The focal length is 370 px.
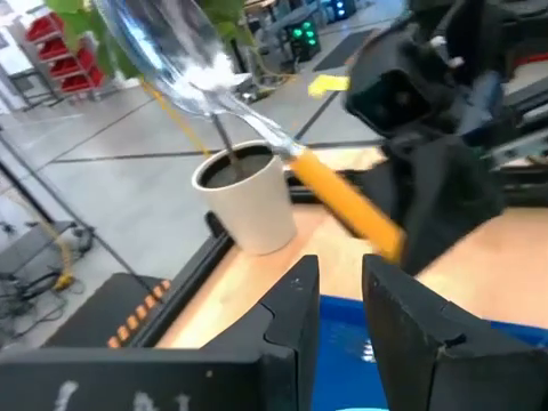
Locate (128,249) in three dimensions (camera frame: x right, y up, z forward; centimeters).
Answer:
(-93.8, -28.6, 249.4)

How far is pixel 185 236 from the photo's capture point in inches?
93.16

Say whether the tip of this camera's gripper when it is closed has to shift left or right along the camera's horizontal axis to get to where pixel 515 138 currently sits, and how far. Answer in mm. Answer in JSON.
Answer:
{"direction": "right", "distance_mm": 110}

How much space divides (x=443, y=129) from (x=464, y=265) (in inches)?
10.48

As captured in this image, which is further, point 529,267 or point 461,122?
point 529,267

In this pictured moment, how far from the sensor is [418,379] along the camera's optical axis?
66mm

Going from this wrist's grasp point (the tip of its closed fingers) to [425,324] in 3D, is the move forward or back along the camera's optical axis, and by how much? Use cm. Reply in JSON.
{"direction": "back", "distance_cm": 4.5}

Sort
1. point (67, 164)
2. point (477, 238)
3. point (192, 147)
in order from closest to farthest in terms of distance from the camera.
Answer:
1. point (477, 238)
2. point (192, 147)
3. point (67, 164)

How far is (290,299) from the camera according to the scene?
7.4 cm

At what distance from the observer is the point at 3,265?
2594 millimetres

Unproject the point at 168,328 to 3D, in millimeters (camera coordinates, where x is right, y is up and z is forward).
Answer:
(-140, -165, 508)

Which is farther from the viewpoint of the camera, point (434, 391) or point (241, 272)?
point (241, 272)

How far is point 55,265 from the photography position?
102.24 inches

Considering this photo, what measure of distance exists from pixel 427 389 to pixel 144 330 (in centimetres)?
49.1

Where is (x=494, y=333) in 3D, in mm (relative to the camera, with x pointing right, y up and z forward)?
(37, -21, 57)

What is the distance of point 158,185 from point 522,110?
10.451ft

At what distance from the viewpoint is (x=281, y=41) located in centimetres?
488.8

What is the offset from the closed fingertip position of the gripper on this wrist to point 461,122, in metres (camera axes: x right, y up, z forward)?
(0.092, 0.070, 0.104)

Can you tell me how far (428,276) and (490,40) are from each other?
277 mm

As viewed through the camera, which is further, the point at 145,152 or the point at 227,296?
the point at 145,152

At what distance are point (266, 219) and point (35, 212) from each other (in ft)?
9.347

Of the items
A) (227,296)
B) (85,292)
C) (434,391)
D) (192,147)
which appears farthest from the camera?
(192,147)

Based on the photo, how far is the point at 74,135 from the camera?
5.263 metres

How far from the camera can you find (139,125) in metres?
4.885

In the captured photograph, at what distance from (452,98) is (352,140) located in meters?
2.495

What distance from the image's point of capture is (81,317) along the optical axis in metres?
2.057

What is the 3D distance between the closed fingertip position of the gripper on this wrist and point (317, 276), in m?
0.020
